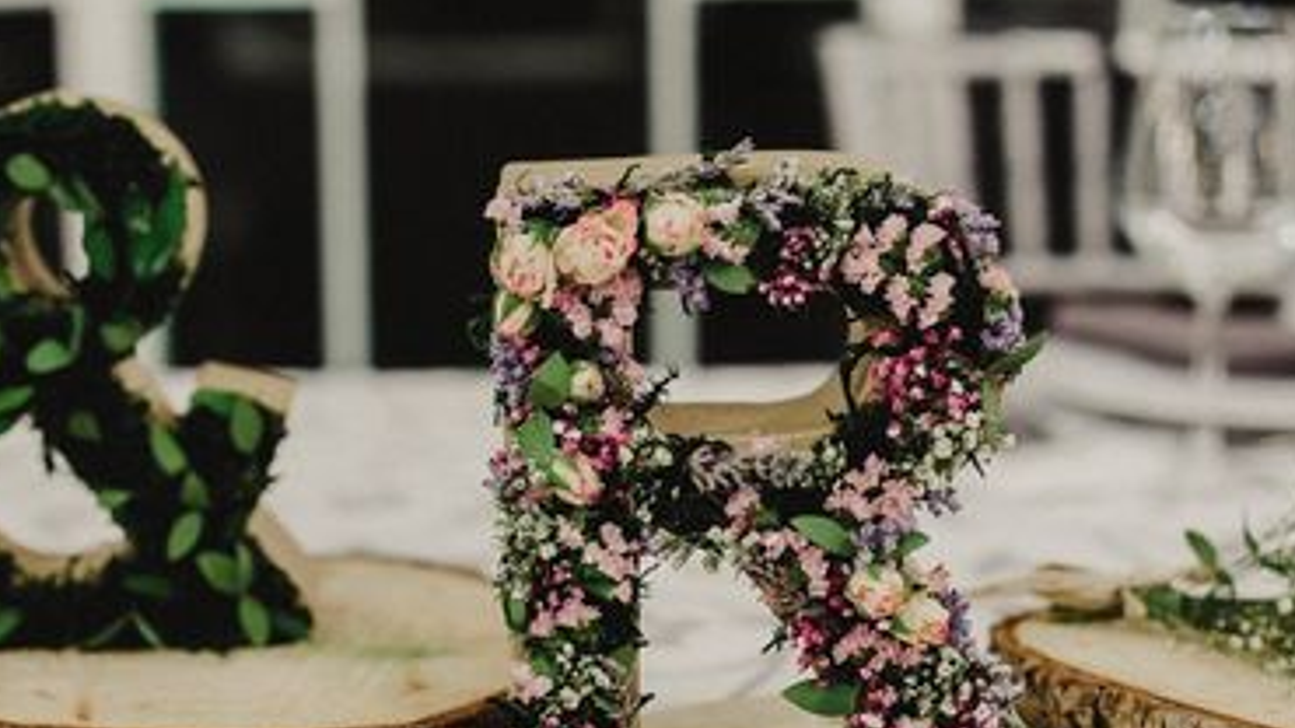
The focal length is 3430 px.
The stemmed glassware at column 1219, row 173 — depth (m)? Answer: Approx. 1.550 m
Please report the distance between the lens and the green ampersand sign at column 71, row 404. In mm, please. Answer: Approx. 1307 mm
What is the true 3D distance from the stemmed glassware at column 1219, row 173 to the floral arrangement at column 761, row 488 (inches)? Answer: Approx. 18.6 in
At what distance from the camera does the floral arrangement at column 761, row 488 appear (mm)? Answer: Approx. 1172 mm
